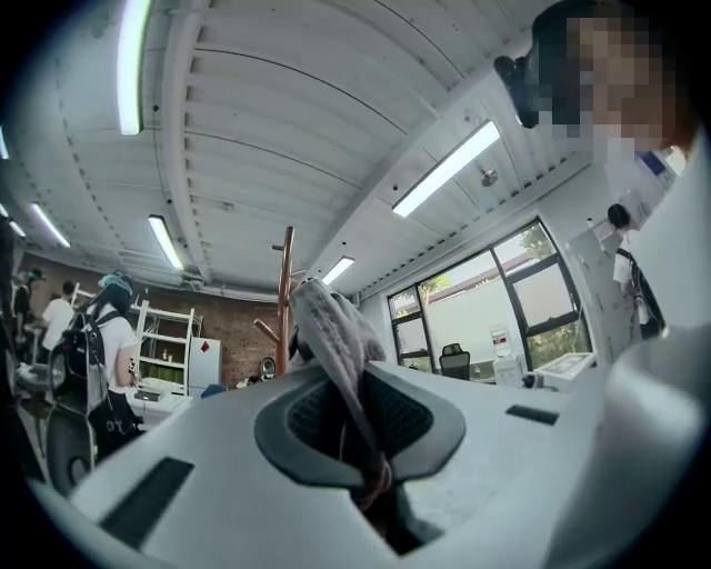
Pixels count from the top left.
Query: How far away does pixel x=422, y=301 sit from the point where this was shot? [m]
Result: 3.381 meters
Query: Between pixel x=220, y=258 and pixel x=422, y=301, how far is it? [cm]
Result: 396.9 centimeters
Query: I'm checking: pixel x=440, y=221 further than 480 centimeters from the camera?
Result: no
